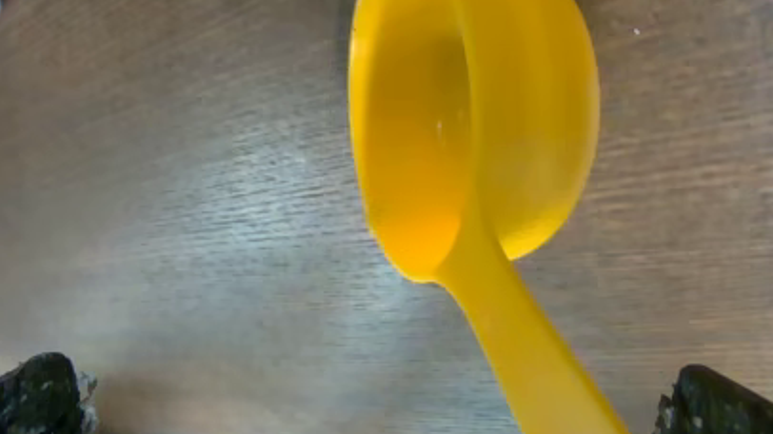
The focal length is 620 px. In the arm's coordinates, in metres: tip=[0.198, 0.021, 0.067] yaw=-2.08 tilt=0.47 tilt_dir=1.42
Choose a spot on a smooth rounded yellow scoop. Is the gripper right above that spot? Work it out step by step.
Smooth rounded yellow scoop: at (475, 92)
Spot straight below the gripper: (516, 147)
Error right in the picture ~ 0.001 m
Error up in the picture ~ 0.036 m
Picture right, in the arm's axes = (cos(yaw), sin(yaw)) = (cos(-2.08), sin(-2.08)) = (-0.487, -0.873)
Picture up, in the arm's axes = (-sin(yaw), cos(yaw)) = (0.873, -0.487)
Move = error right * picture right + error up * picture up = 0.001 * (-0.487, -0.873) + 0.036 * (0.873, -0.487) = (0.031, -0.018) m
Target = tip + move = (0.198, 0.021) + (0.031, -0.018) = (0.229, 0.003) m
Distance to move = sqrt(0.031**2 + (-0.018)**2) = 0.036 m
Lined up (within 0.02 m)? 0.036 >= 0.02, so no
